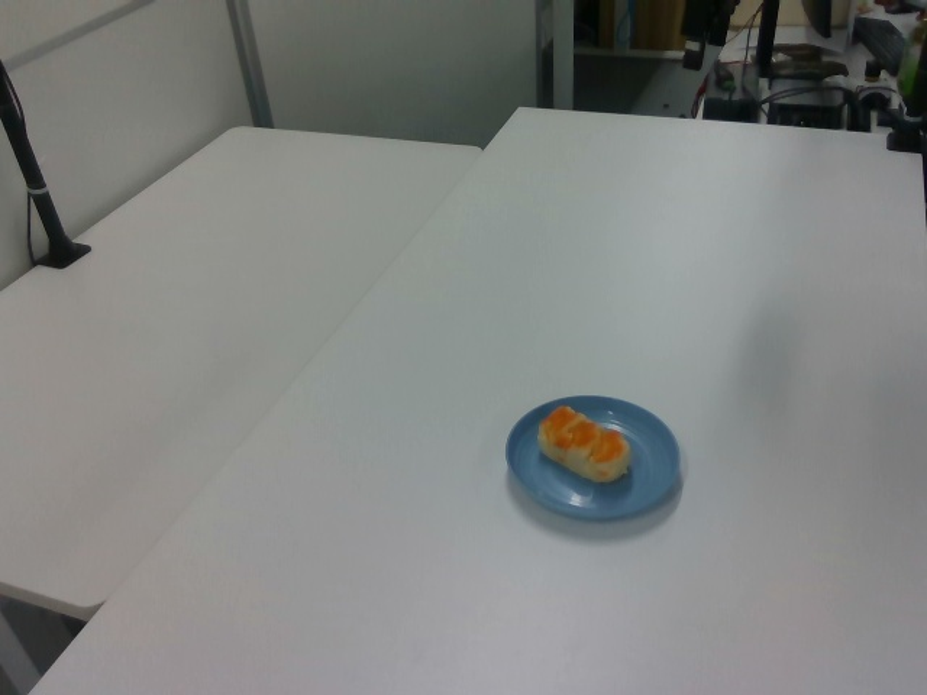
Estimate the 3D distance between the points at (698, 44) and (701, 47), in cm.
0.9
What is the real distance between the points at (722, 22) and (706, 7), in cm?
12.5
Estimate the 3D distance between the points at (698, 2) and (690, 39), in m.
0.049
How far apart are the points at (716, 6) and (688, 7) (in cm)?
4.3
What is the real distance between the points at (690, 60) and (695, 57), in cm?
0.9
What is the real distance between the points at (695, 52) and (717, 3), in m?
0.058
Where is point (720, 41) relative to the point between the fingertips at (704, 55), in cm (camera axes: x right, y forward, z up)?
2.6, 2.3, 2.6
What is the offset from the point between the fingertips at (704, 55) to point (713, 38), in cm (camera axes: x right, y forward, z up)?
1.8, 2.6, 3.1
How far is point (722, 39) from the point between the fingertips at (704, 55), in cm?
4.4
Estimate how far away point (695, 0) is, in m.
0.995
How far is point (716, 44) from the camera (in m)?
1.122
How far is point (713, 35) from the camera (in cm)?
111.8
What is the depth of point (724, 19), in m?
1.100
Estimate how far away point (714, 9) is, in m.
1.022
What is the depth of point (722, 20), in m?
1.103
